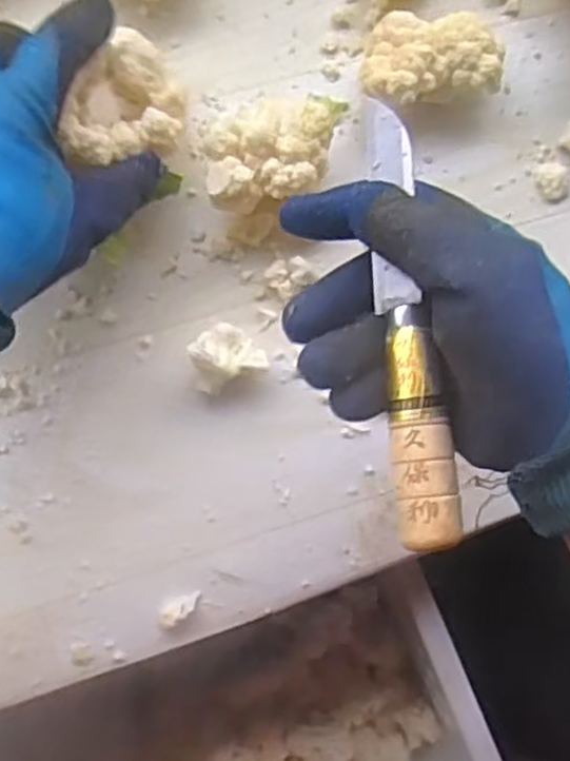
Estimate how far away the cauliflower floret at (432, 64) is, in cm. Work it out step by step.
Edges: (363, 58), (504, 59)
Actual size across the line of sight ≈ 8.3 cm
Size in the image = sqrt((504 - 363)^2 + (59 - 58)^2) = 141 px
Focal length ≈ 790 px
Depth = focal length * actual size / size in the image = 790 * 8.3 / 141 = 46.5 cm
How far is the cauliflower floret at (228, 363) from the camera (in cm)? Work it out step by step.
Edges: (197, 385), (266, 352)
Actual size across the line of sight ≈ 4.2 cm
Size in the image = sqrt((266 - 197)^2 + (385 - 352)^2) = 76 px
Depth = focal length * actual size / size in the image = 790 * 4.2 / 76 = 43.7 cm
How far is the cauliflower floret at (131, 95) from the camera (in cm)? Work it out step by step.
Edges: (123, 26), (123, 159)
Actual size across the line of sight ≈ 7.0 cm
Size in the image = 159 - 26 = 133 px
Depth = focal length * actual size / size in the image = 790 * 7.0 / 133 = 41.6 cm
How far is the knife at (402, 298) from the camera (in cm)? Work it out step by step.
Edges: (374, 100), (435, 549)
Actual size across the line of sight ≈ 18.5 cm
Size in the image = sqrt((435 - 374)^2 + (549 - 100)^2) = 453 px
Depth = focal length * actual size / size in the image = 790 * 18.5 / 453 = 32.3 cm
